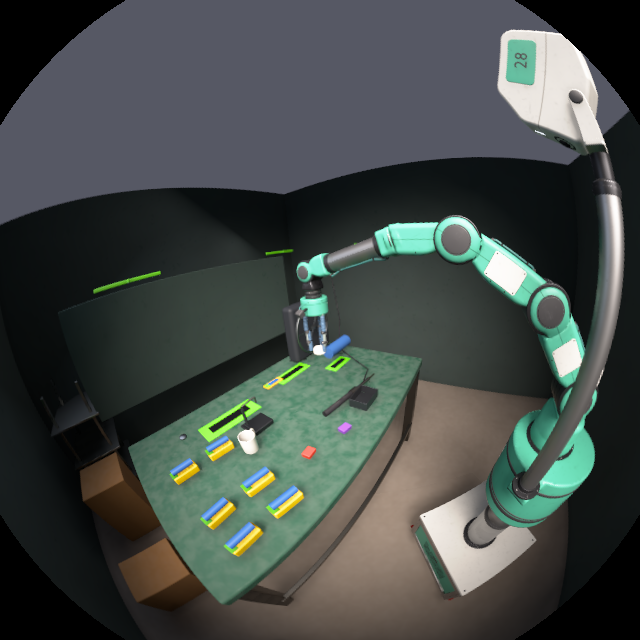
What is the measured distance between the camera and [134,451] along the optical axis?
74.3cm

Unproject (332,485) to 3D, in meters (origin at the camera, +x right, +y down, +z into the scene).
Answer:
(0.045, 0.596, 0.661)

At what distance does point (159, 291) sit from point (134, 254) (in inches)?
27.69

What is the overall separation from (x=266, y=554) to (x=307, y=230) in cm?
304.3

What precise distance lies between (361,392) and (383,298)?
1512mm

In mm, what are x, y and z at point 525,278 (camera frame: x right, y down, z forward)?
(449, -91, 342)

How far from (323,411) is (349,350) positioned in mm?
761

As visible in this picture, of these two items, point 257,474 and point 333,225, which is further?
point 333,225

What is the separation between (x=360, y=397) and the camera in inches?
45.50

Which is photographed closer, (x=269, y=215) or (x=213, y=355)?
(x=213, y=355)

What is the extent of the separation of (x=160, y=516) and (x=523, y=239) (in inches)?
118.67

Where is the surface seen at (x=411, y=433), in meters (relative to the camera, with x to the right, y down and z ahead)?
(0.811, 1.006, 1.714)

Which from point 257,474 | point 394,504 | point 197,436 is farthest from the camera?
point 394,504

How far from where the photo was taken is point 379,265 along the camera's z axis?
7.813 feet

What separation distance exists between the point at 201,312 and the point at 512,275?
5.818ft

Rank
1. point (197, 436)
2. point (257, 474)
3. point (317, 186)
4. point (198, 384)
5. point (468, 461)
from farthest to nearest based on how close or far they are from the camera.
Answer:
point (317, 186) > point (198, 384) > point (468, 461) > point (197, 436) > point (257, 474)

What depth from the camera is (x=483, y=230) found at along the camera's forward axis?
160.7 centimetres

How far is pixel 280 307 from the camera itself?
2221mm

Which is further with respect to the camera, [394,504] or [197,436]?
[394,504]

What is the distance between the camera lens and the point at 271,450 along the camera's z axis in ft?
2.789

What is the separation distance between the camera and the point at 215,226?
210.3 cm

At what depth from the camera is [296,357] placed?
5.237 feet

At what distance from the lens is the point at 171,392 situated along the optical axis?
6.114 ft
